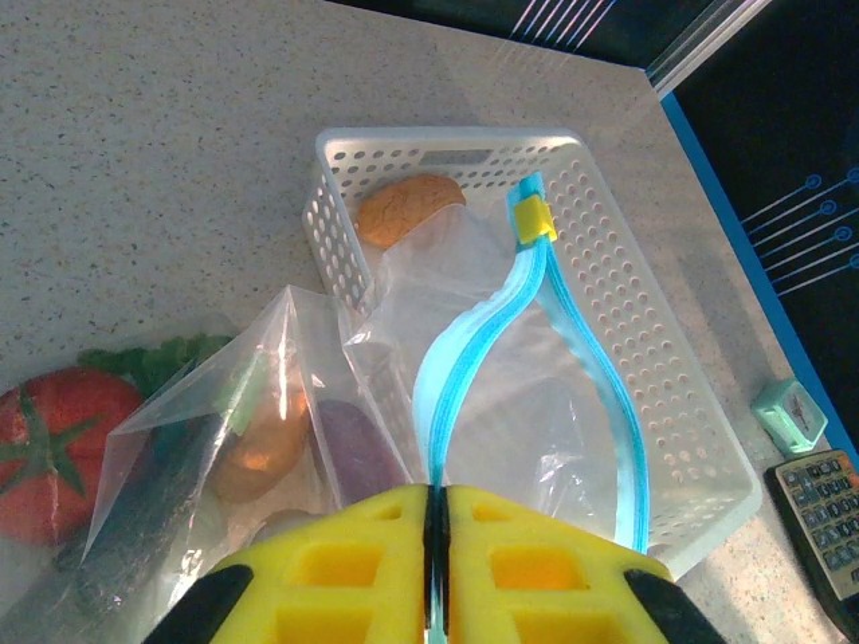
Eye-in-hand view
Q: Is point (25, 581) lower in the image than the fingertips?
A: Yes.
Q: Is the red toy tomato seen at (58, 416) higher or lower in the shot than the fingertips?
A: Higher.
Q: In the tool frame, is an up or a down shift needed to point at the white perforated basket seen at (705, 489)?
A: Down.
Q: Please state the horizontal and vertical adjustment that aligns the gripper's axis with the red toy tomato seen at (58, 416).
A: Left by 7.5 in; down by 3.4 in.
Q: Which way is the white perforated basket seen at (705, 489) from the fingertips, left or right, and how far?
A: Right by 8.5 in.
